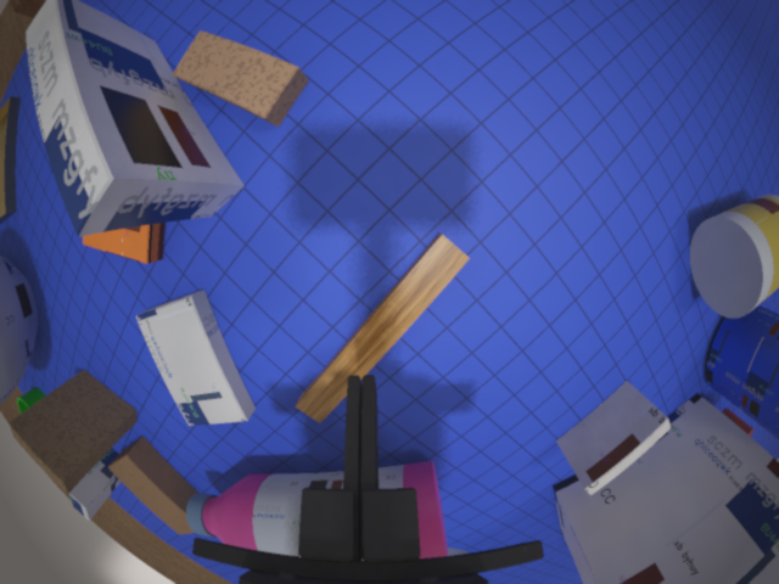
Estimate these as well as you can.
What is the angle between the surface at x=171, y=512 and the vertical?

90 degrees

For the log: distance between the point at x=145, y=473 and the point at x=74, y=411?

66 millimeters

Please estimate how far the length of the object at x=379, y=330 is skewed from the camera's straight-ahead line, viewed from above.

36 degrees

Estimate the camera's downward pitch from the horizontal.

75 degrees

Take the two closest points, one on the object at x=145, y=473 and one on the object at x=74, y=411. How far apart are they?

13 millimeters

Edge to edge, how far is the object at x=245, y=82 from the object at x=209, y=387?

85 millimeters

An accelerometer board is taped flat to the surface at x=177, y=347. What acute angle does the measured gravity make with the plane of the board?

90 degrees

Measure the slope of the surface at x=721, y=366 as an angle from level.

90 degrees

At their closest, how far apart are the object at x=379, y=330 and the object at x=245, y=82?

84 millimeters

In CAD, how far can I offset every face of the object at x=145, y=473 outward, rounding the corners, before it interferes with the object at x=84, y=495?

11 millimeters

